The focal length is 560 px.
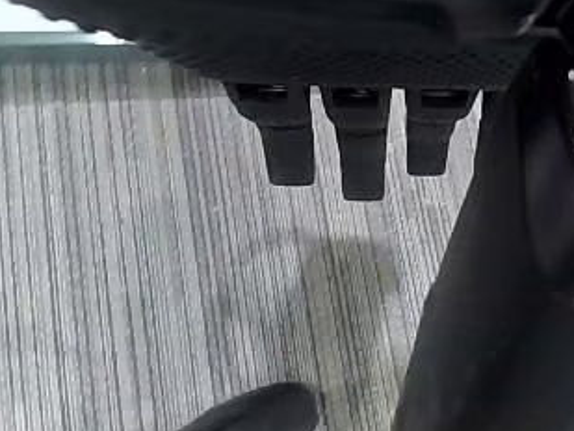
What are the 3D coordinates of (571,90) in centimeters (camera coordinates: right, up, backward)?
(3.3, 1.5, -6.2)

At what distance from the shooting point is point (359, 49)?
0.240 ft

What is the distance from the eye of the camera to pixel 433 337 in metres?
0.090

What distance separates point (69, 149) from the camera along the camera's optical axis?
0.697 m

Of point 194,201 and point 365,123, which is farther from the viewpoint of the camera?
point 194,201

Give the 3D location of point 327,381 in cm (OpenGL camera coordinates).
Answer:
(4.7, -18.4, -64.8)

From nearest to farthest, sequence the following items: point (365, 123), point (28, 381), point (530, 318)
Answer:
point (530, 318), point (365, 123), point (28, 381)

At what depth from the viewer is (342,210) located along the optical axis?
69.6cm

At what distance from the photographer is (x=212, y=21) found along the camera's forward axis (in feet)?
0.227

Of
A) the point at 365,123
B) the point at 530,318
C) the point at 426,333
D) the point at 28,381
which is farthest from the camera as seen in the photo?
the point at 28,381

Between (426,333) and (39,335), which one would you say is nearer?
(426,333)

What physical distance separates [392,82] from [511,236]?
3.1 centimetres

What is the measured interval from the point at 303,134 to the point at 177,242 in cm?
54.9

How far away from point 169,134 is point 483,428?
65.6 cm

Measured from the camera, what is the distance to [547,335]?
68 millimetres

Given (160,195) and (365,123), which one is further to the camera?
(160,195)

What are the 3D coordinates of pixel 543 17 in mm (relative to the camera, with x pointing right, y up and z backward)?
(28, 22, -59)

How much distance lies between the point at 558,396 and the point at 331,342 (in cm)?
59.8

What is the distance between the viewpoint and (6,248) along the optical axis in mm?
670

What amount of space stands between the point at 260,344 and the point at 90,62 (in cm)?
37.5

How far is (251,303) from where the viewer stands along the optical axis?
66.6 cm

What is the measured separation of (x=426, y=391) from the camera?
9.5 centimetres
